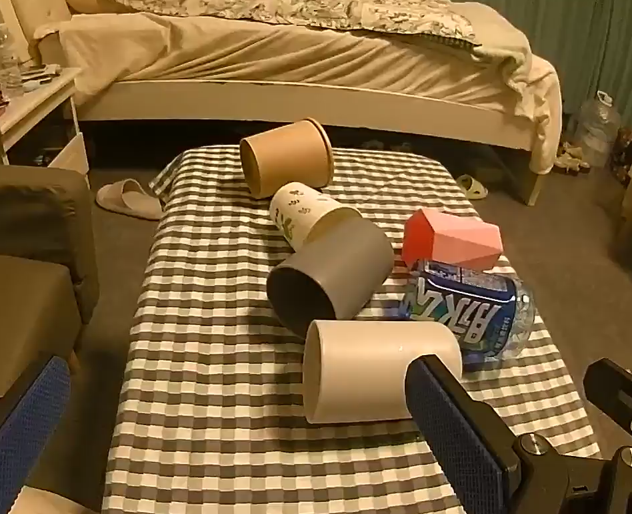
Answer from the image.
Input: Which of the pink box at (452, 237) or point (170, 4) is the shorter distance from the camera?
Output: Looks like the pink box at (452, 237).
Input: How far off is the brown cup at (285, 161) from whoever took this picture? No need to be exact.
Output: Estimated at 44 centimeters.
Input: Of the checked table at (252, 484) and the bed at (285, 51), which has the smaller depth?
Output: Going with the checked table.
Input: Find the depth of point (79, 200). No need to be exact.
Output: Roughly 61 centimeters from the viewpoint.
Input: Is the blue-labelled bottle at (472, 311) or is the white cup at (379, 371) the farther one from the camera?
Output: That's the blue-labelled bottle.
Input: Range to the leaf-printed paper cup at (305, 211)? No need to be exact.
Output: I'd estimate 37 centimeters.
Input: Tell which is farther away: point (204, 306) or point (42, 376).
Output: I'd go with point (204, 306).
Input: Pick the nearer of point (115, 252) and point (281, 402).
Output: point (281, 402)
